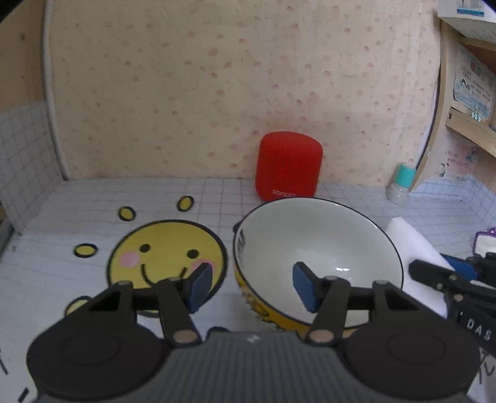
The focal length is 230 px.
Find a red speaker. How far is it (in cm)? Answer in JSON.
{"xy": [290, 157], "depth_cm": 24.5}
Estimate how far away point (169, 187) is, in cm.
30.7
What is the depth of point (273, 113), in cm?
28.0
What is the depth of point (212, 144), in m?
0.305
